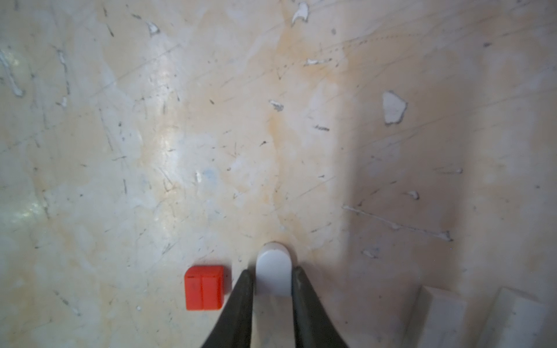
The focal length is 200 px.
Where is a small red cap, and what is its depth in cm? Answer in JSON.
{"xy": [204, 288], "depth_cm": 9.1}
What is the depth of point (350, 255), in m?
0.10
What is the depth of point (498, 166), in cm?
9.3
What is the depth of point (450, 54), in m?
0.09
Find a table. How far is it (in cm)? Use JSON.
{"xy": [180, 120], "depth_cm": 8.6}
